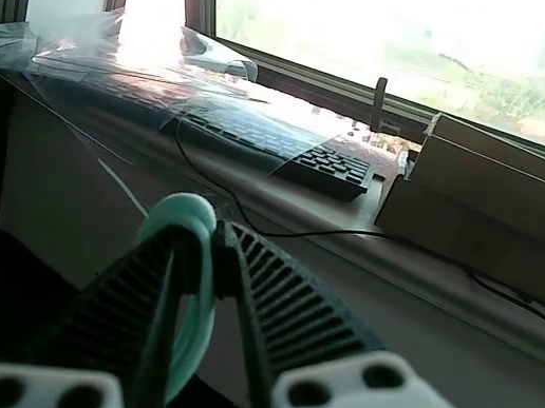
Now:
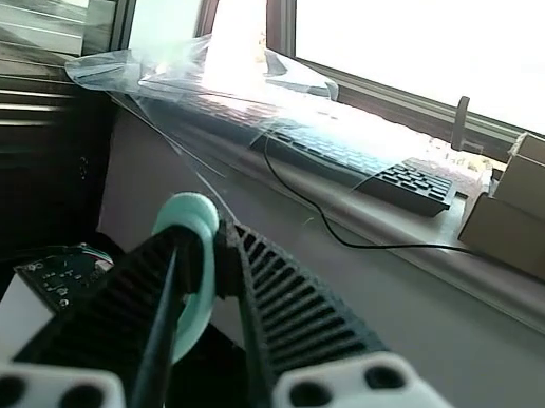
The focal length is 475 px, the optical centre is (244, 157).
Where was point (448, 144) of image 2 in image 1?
[367, 127]
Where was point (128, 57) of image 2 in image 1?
[25, 31]
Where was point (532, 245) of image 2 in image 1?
[446, 227]
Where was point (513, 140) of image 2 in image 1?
[428, 121]
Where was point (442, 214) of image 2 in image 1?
[359, 198]
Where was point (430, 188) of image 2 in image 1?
[348, 171]
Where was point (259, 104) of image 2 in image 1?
[173, 85]
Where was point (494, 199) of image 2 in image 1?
[410, 181]
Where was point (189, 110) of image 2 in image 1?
[93, 90]
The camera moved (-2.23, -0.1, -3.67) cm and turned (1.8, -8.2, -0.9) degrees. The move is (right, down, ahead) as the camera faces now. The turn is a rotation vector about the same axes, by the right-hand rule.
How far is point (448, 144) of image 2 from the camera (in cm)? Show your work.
Match in image 1: (367, 127)
Lens distortion: small
Without the rotation = (367, 127) rotated by (-1.8, 8.2, 0.9) degrees = (443, 143)
Parallax in x = 443 - 448 = -5 px, too small to triangulate
Depth by eye ≈ 81.2 cm
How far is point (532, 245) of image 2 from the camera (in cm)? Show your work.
Match in image 1: (446, 227)
Lens distortion: small
Without the rotation = (446, 227) rotated by (-1.8, 8.2, 0.9) degrees = (532, 252)
Parallax in y = 252 - 245 = 7 px, too small to triangulate
Depth by eye ≈ 40.1 cm
